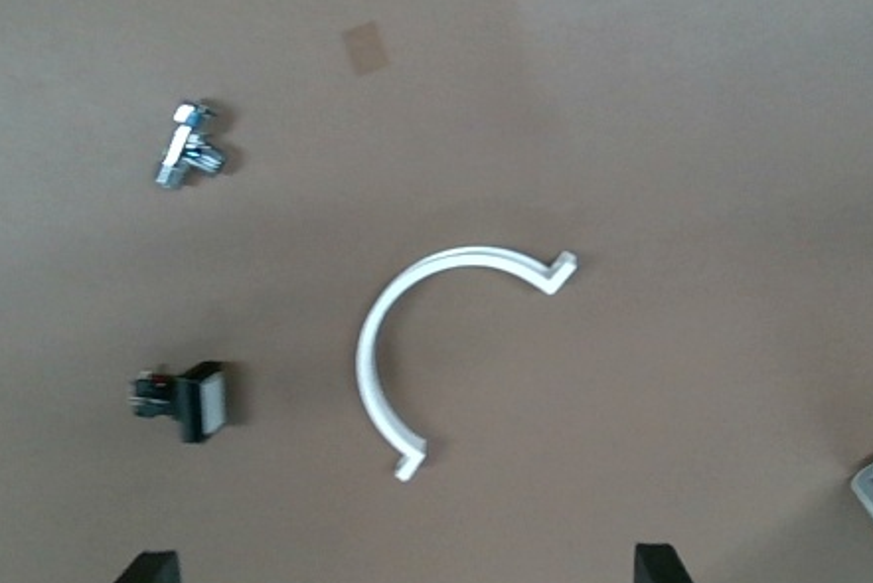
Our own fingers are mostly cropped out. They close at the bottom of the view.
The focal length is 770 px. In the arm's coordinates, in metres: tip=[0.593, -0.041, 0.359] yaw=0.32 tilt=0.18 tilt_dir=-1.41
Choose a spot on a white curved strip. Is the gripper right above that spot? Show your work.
White curved strip: at (548, 279)
Spot straight below the gripper: (460, 224)
Error right in the picture ≈ 0.057 m
Error up in the picture ≈ -0.034 m
Picture right, in the arm's axes = (cos(yaw), sin(yaw)) = (cos(0.32), sin(0.32)) = (0.949, 0.315)
Picture up, in the arm's axes = (-sin(yaw), cos(yaw)) = (-0.315, 0.949)
Move = error right * picture right + error up * picture up = 0.057 * (0.949, 0.315) + (-0.034) * (-0.315, 0.949) = (0.065, -0.014) m
Goal = tip + move = (0.593, -0.041) + (0.065, -0.014) = (0.658, -0.055) m
Length of the move = sqrt(0.065^2 + (-0.014)^2) = 0.066 m
Lined up (within 0.02 m)? 0.066 >= 0.02, so no
